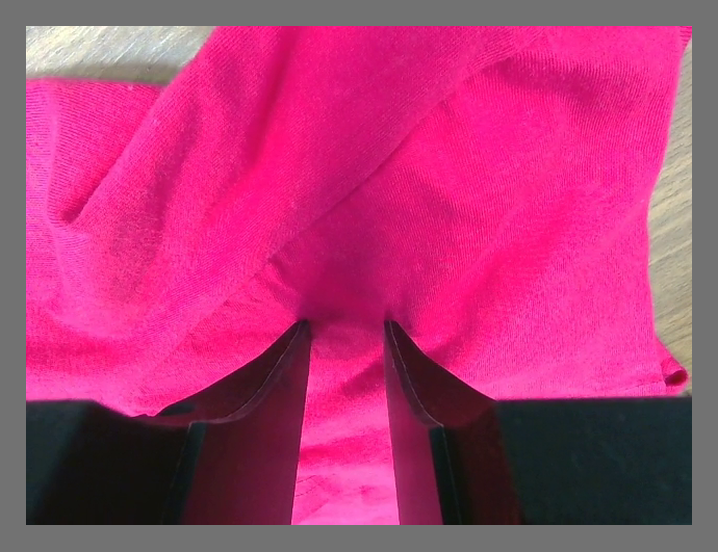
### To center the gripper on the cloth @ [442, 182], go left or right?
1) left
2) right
2

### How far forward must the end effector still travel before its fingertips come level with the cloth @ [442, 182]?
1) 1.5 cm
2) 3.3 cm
1

